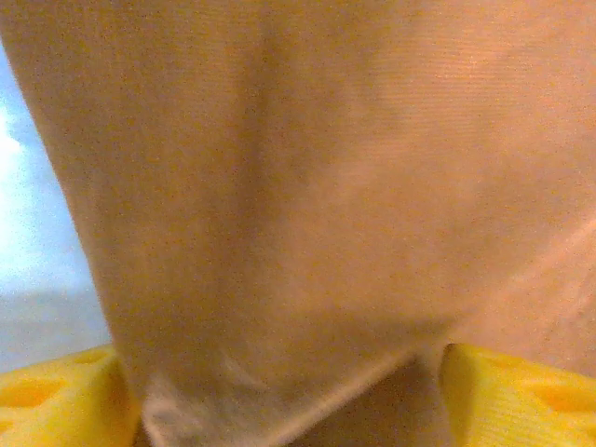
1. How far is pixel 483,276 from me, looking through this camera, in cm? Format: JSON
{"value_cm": 11.0}
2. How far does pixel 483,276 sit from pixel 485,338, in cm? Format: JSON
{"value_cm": 2.0}
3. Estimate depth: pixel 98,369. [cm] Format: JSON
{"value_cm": 7.4}
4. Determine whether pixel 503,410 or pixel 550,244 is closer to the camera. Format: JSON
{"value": "pixel 503,410"}
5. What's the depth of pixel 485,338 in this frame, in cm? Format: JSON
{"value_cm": 11.2}
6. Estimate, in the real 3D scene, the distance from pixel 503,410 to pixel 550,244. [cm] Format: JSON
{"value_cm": 7.1}
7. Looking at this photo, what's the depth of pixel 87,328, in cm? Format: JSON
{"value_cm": 9.0}
